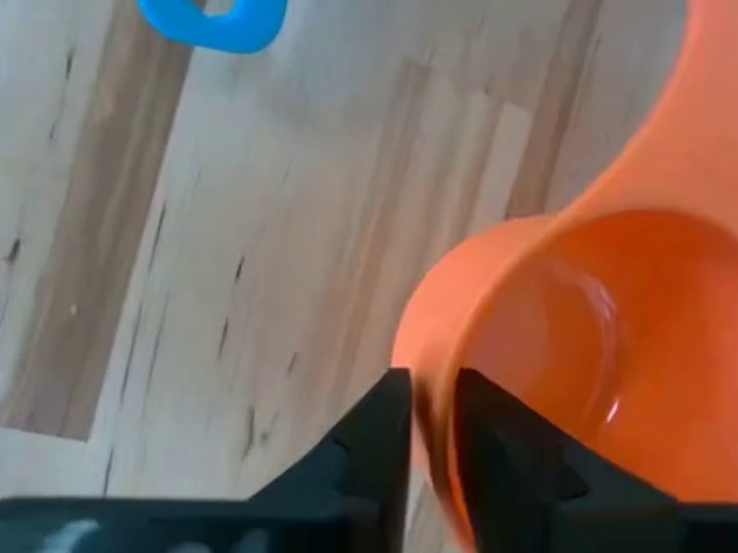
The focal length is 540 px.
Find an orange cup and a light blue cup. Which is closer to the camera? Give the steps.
Orange cup: at (619, 304), depth ≈ 14.4 cm
Light blue cup: at (238, 32), depth ≈ 10.8 cm
Depths: 10.8 < 14.4
Closer: light blue cup
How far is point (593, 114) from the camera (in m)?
0.151
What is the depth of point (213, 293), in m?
0.132
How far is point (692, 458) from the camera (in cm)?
13.2
